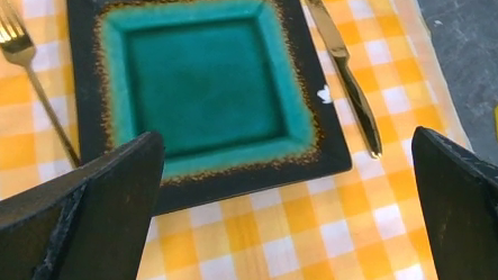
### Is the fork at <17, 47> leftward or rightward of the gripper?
left

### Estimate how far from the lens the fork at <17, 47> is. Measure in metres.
0.362 m

